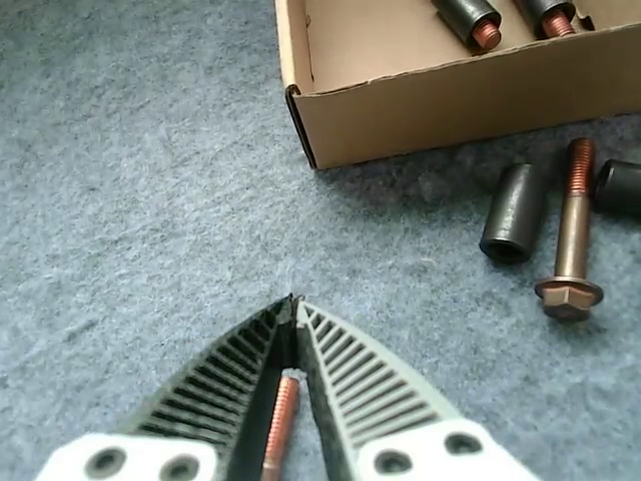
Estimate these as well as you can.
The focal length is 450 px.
If the robot picked up the copper bolt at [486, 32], would it need to carry it left or right to reach the box at [382, 80]? Answer: left
Is the copper bolt too wide relative to a 3 cm gripper opening? Answer: no
